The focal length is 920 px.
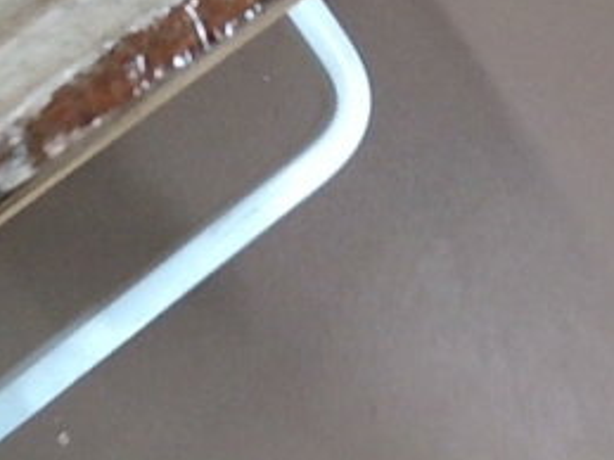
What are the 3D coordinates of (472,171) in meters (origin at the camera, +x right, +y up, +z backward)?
(0.062, 0.022, -0.337)

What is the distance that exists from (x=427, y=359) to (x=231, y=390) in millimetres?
72

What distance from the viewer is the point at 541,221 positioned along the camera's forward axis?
0.343m

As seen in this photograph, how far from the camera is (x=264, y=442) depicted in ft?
1.092

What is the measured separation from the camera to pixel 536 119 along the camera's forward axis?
0.339 m

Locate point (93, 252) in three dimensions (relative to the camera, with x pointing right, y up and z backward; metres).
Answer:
(-0.069, -0.007, -0.319)

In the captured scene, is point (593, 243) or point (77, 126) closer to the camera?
point (77, 126)

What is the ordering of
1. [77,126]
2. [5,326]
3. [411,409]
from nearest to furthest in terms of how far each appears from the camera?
[77,126] → [5,326] → [411,409]

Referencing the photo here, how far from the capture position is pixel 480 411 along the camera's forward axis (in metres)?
0.345

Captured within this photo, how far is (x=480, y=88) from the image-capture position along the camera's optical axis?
33.5cm

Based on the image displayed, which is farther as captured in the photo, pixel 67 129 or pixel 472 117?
pixel 472 117

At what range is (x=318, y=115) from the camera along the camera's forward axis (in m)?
0.327

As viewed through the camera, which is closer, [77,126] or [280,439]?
[77,126]

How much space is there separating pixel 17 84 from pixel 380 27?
209 millimetres

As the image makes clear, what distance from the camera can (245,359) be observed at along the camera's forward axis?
12.99 inches

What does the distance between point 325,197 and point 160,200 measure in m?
0.056

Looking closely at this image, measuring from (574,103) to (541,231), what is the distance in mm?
51

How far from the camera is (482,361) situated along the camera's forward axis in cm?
34.4

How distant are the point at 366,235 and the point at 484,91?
69mm

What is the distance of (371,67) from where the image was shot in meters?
0.328

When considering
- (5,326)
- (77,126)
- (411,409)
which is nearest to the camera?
(77,126)

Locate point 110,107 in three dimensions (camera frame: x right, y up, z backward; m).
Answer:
(-0.027, 0.017, -0.135)

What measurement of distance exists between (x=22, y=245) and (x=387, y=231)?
121 mm
